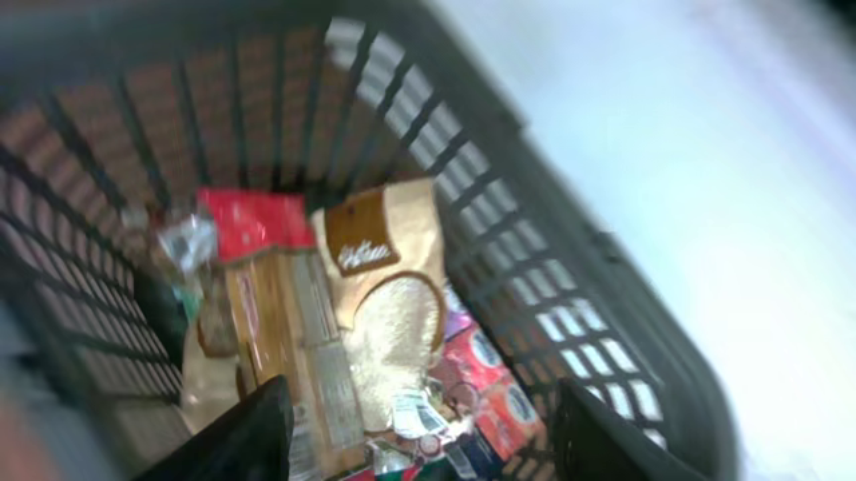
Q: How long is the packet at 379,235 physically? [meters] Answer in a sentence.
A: Along its longest axis, the packet at 379,235 measures 0.160 metres.
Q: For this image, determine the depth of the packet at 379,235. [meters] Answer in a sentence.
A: The packet at 379,235 lies at roughly 0.350 metres from the camera.
